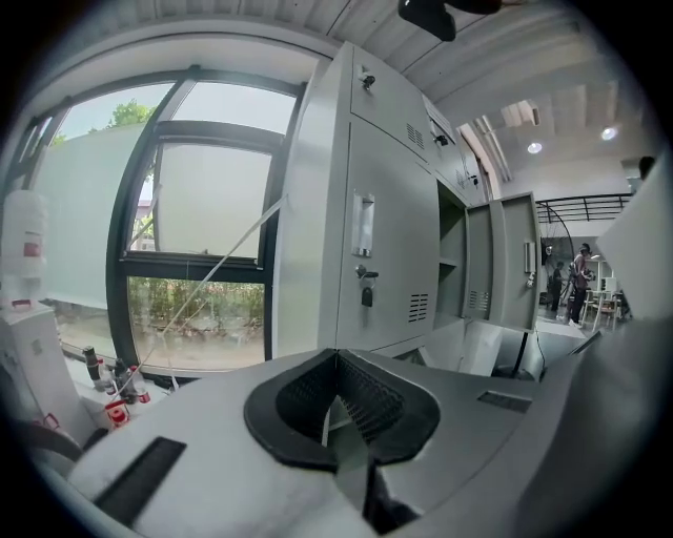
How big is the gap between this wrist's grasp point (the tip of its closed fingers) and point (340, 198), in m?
0.200

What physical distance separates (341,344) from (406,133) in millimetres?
500

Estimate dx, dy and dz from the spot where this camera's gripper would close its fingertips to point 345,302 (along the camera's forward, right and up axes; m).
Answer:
(0.125, 0.005, 0.004)

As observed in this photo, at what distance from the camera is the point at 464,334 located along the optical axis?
49.8 centimetres

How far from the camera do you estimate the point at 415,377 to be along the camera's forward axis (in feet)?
0.207

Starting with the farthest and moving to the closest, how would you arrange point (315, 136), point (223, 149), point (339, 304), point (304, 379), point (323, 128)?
point (223, 149), point (315, 136), point (323, 128), point (339, 304), point (304, 379)

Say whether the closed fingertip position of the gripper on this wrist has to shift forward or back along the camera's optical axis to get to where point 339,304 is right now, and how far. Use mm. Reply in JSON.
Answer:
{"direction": "forward", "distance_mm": 121}

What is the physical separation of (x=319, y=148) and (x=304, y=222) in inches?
6.20

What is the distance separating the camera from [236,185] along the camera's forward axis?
0.848 meters

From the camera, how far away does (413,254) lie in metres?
0.312

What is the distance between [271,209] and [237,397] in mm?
631

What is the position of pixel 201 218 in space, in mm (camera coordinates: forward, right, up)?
(804, -864, 330)

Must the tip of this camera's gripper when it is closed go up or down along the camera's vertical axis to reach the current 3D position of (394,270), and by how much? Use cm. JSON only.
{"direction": "up", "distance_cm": 5.2}

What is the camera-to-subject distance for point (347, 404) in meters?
0.088

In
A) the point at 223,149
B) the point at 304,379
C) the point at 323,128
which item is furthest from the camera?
the point at 223,149

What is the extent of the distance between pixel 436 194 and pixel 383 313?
35.2cm

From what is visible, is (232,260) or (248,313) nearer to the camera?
(232,260)

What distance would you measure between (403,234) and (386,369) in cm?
27.2

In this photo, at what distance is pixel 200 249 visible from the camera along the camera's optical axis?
2.773 ft

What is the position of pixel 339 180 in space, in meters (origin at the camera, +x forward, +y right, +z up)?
(0.226, 0.003, 0.138)

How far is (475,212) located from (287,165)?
0.959 meters

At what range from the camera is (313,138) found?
33.1 centimetres

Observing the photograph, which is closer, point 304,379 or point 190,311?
point 304,379

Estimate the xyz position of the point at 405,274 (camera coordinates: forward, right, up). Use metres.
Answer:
(0.299, 0.135, -0.010)

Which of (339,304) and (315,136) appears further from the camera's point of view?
(315,136)

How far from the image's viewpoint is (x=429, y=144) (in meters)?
0.366

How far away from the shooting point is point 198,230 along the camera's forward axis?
813mm
